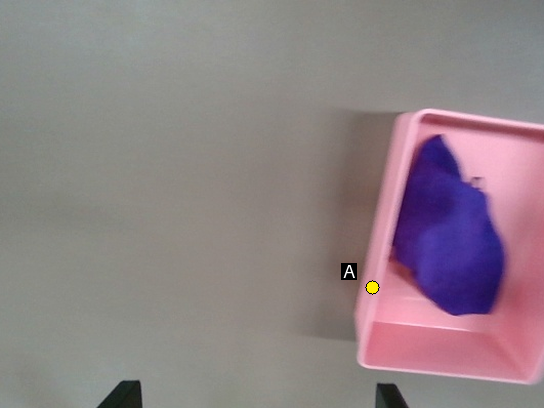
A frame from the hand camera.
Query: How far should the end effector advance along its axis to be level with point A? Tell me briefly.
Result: About 32.0 cm.
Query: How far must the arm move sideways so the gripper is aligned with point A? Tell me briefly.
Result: Looks like 11.5 cm right.
